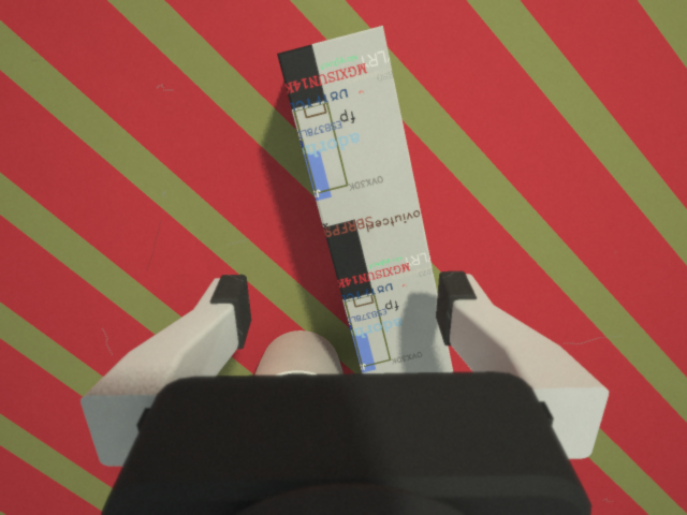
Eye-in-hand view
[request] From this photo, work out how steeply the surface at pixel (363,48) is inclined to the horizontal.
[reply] 0 deg
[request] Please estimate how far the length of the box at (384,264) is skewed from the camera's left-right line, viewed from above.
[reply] 76 deg
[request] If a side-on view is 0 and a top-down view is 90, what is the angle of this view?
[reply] 73 deg
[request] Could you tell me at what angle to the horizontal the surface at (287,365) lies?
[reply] 89 deg
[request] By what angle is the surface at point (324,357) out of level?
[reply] 87 deg
